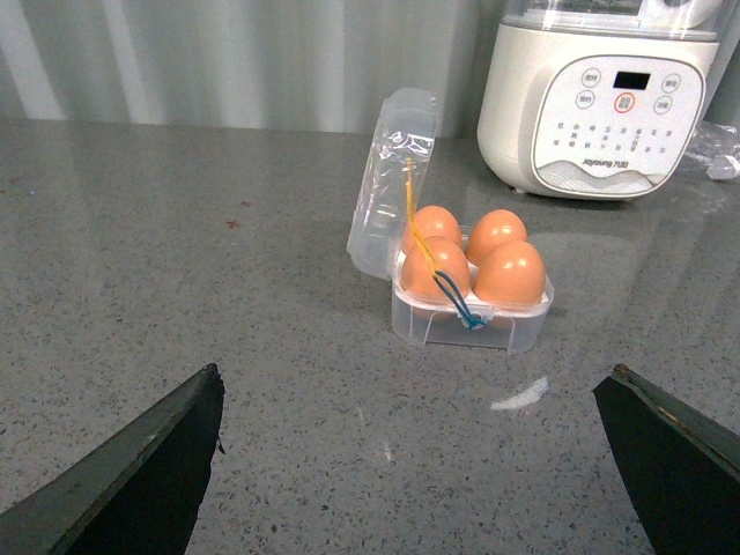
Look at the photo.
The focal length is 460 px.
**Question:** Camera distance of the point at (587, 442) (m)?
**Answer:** The point at (587, 442) sits about 0.229m away.

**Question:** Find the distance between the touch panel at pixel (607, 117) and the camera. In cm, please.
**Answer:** Close to 42.5cm.

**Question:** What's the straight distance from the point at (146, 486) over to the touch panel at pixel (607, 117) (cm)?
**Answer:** Around 47.5cm.

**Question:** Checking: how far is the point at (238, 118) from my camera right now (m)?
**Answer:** That's 0.709m.

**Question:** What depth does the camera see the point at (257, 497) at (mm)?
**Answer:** The point at (257, 497) sits about 195mm away.

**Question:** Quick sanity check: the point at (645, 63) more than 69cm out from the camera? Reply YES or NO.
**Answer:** NO

